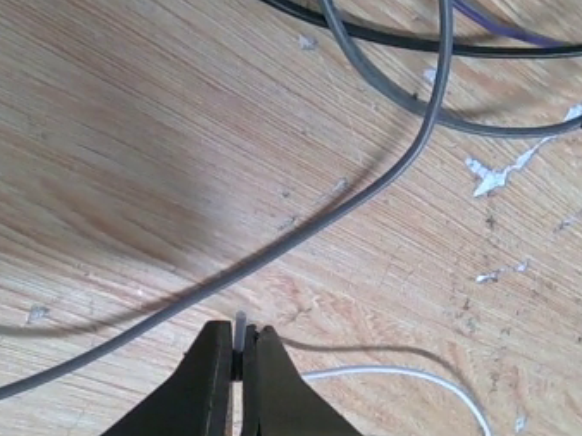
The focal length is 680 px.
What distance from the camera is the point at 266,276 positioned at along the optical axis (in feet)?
0.562

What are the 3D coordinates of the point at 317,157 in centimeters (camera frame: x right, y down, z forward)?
(0.6, -1.4, 16.2)

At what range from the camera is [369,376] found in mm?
206

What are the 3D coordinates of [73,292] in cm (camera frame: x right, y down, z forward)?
(-5.0, 1.7, 15.0)

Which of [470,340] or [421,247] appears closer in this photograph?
[421,247]

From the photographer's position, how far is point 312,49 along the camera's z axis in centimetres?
14.9

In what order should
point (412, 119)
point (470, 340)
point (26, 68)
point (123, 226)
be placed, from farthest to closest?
point (470, 340), point (412, 119), point (123, 226), point (26, 68)

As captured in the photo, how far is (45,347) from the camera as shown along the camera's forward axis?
153 mm

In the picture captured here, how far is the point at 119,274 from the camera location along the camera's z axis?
0.153 m

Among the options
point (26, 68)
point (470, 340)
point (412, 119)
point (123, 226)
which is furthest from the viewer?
point (470, 340)

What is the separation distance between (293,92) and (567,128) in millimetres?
73

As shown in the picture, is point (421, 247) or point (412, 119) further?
point (421, 247)

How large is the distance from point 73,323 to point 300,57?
3.15 inches

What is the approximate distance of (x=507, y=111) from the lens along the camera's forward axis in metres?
0.180

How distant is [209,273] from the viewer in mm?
164

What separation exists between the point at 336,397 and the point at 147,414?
0.124 meters

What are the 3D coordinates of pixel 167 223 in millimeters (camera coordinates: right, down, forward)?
(-29, 1, 153)

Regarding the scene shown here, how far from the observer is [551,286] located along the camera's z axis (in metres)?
0.222

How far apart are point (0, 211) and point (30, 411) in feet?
0.184

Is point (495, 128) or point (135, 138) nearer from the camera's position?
point (135, 138)

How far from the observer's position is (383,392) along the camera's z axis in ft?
0.696

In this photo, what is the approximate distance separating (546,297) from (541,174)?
0.158ft
